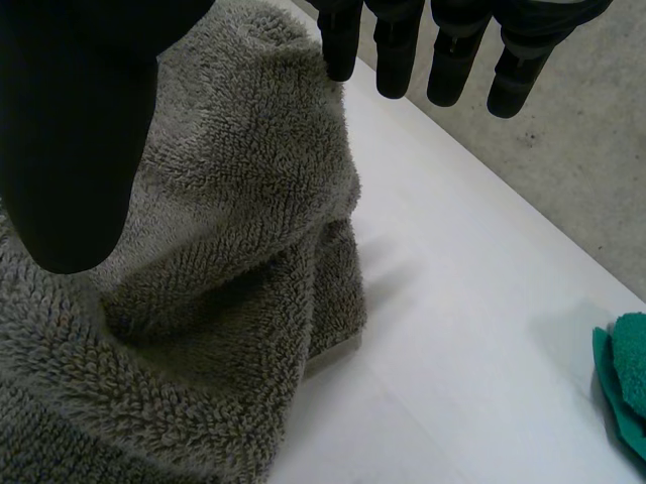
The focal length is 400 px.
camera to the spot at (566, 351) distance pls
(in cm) 32.4
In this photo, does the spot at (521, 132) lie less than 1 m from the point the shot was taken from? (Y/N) Y
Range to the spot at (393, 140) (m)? 0.479
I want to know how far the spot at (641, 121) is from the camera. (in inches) 21.0
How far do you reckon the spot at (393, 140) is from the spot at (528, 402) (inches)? 12.7
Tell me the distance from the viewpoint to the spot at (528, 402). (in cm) 25.0
